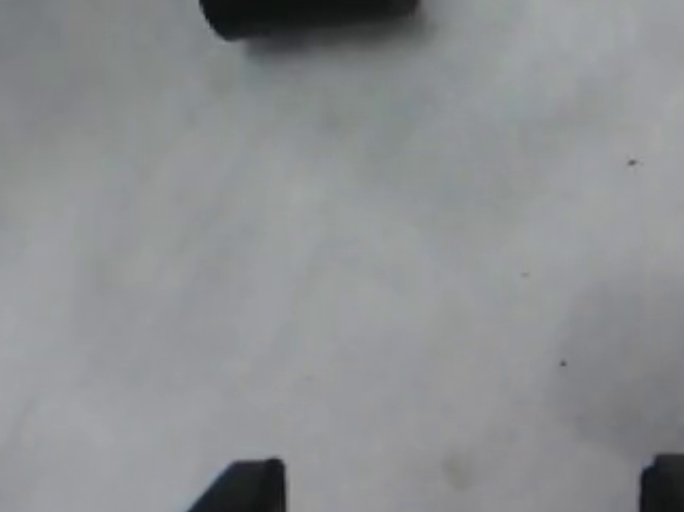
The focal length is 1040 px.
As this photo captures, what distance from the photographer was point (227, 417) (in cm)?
19.8

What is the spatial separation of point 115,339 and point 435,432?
0.214ft

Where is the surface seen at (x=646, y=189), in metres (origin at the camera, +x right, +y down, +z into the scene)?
(0.050, -0.011, 0.167)

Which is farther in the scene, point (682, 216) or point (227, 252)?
point (227, 252)

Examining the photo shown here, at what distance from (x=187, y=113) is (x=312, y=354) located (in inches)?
2.00

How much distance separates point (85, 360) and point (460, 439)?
76 millimetres

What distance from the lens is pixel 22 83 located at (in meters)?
0.210

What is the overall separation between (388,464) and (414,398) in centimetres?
1.3

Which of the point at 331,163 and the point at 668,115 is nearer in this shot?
the point at 668,115

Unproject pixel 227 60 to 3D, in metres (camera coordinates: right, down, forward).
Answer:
(-0.021, -0.036, 0.194)

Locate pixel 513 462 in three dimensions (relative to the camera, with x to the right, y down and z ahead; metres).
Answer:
(0.030, 0.036, 0.178)

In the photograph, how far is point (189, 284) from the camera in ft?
0.654

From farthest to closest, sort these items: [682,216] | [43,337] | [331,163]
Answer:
[43,337], [331,163], [682,216]

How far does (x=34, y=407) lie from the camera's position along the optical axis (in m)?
0.213

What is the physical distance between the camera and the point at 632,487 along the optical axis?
0.102 metres

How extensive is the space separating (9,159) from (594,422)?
123mm

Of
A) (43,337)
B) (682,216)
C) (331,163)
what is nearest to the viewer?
(682,216)

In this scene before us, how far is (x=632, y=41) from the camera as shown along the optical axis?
0.167m

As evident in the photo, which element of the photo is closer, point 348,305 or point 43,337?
point 348,305

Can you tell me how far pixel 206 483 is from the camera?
0.201m

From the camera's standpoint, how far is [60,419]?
0.694 ft

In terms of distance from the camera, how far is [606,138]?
0.555 ft

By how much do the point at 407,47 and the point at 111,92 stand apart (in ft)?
0.196
